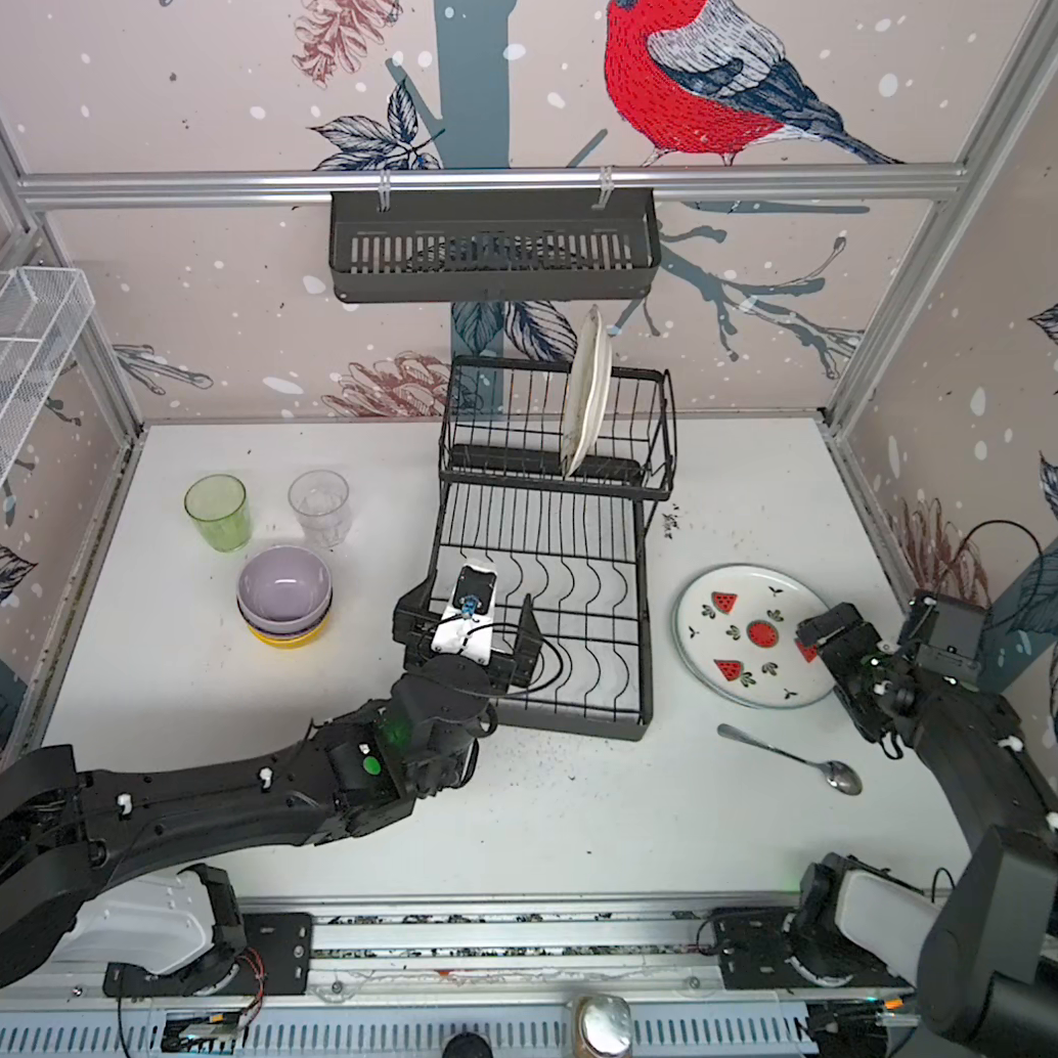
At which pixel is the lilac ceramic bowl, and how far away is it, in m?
(287, 590), 0.959 m
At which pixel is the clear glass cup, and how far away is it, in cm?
(319, 497), 108.6 cm
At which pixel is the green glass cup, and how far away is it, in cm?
(217, 503), 102.7 cm
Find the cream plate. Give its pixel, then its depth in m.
(587, 403), 0.767 m
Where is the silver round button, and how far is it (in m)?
(599, 1022), 0.622 m
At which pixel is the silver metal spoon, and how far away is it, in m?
(843, 776), 0.867 m
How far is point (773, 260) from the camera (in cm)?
106.4
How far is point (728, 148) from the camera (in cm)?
94.6
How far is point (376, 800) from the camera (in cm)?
57.0
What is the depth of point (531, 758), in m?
0.878
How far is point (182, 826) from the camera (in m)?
0.472
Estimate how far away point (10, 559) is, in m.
0.962
